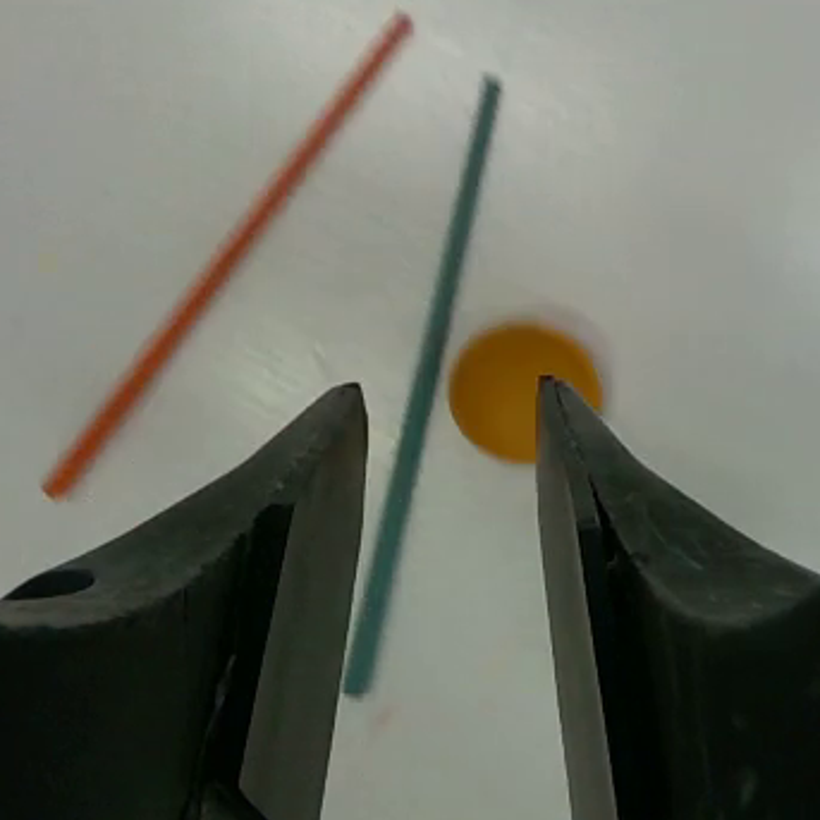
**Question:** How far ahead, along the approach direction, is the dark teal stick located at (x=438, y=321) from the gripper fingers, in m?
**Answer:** 0.092 metres

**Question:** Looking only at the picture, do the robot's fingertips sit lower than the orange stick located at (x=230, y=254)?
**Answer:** yes

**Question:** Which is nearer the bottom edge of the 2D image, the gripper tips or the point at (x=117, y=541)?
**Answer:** the point at (x=117, y=541)

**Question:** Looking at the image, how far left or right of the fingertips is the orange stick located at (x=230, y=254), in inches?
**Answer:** left by 2.9 inches

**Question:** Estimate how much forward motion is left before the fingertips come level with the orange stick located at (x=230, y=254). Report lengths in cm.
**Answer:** 11.7 centimetres

